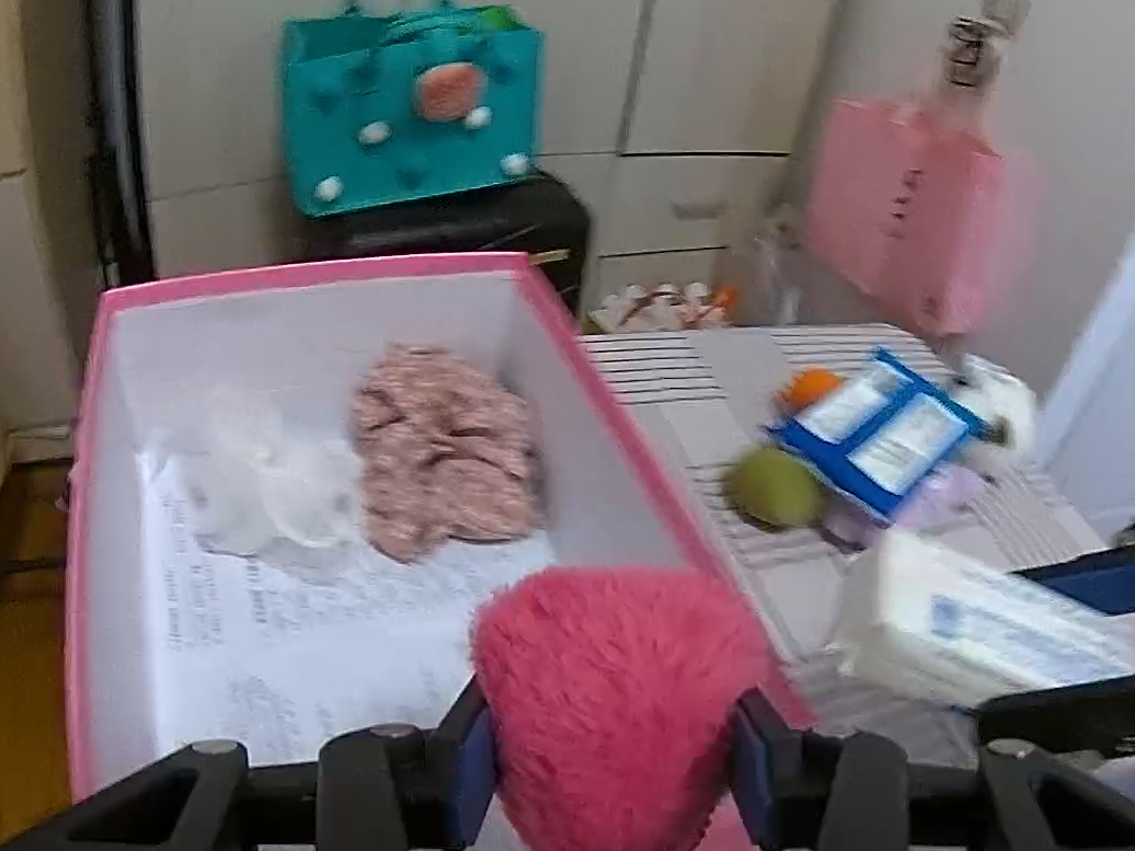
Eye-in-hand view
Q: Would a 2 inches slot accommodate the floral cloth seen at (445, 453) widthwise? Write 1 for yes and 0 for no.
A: 0
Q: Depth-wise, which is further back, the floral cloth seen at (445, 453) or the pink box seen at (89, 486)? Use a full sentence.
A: When the floral cloth seen at (445, 453) and the pink box seen at (89, 486) are compared by camera distance, the farther is the floral cloth.
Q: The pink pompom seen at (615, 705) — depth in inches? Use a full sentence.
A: Along the camera's viewing axis, the pink pompom seen at (615, 705) is 5.0 inches out.
